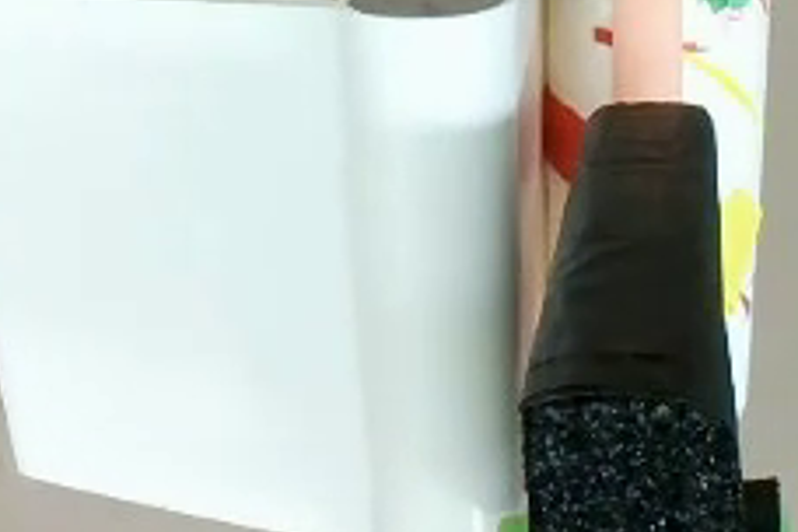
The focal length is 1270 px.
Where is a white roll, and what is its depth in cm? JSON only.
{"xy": [432, 47], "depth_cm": 17.0}
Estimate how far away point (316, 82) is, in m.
0.193
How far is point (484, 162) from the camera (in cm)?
17.7
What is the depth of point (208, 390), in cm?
22.1
